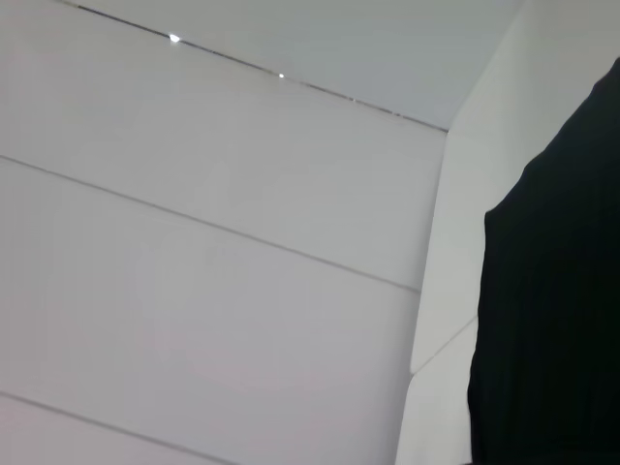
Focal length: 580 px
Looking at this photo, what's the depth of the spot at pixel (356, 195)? It's roughly 1.212 meters from the lens.
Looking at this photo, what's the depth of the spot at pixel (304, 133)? It's roughly 1.261 meters from the lens.
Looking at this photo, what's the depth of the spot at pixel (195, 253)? It's roughly 1.095 meters from the lens.
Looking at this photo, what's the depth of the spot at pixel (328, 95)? It's roughly 1.320 meters from the lens.
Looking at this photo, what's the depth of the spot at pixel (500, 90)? It's roughly 0.992 meters from the lens.
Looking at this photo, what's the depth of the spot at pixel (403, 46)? It's roughly 1.180 meters from the lens.
